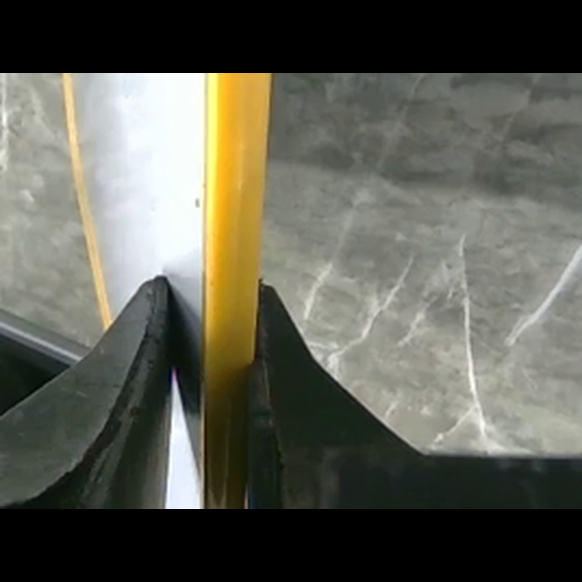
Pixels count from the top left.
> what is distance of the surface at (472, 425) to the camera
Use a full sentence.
The picture puts the surface at (472, 425) at a depth of 0.380m.
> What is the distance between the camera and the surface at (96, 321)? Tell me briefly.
The surface at (96, 321) appears at a camera distance of 0.505m.
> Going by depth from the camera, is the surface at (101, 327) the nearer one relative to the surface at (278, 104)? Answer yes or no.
no
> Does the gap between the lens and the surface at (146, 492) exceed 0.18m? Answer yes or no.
no
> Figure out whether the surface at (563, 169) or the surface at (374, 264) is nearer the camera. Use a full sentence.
Depth-wise, of the surface at (374, 264) and the surface at (563, 169), the nearer is the surface at (563, 169).
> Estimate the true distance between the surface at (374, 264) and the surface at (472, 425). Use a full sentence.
The 3D distance between the surface at (374, 264) and the surface at (472, 425) comes to 0.083m.
